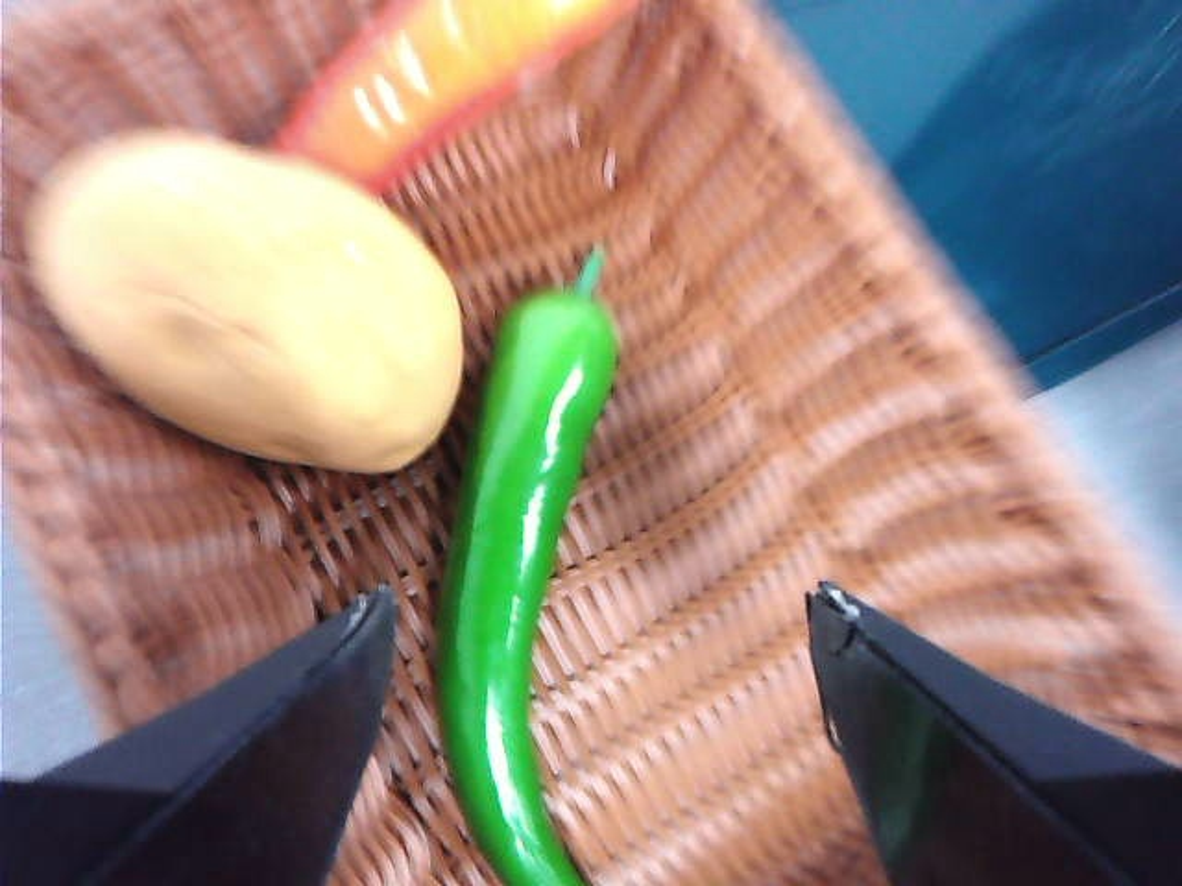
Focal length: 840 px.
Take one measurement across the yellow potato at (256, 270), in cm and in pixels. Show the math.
True size ≈ 6.9 cm
Edges: (195, 434), (299, 159)
Size in pixels = √((299 - 195)² + (434 - 159)²) = 294 px
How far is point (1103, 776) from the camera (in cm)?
7.3
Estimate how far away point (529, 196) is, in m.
0.260
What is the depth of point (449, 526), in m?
0.234
